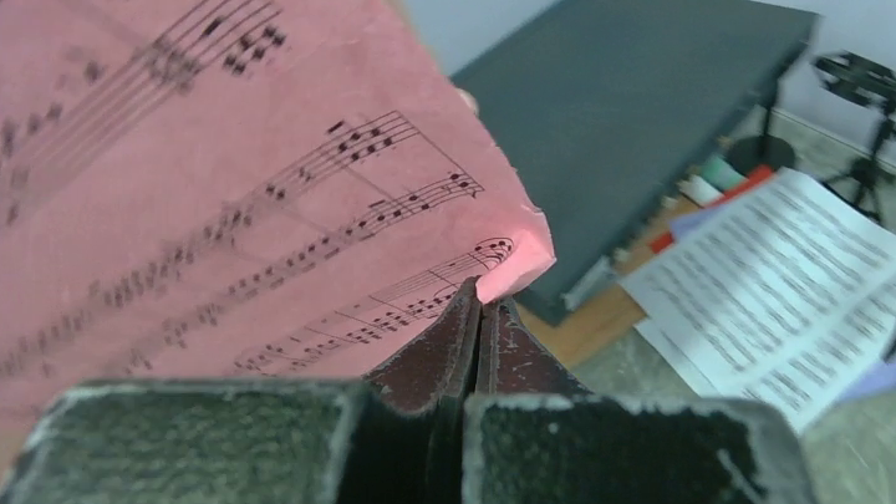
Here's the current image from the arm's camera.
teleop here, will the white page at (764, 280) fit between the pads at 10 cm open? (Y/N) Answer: N
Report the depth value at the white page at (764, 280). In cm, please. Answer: 69.1 cm
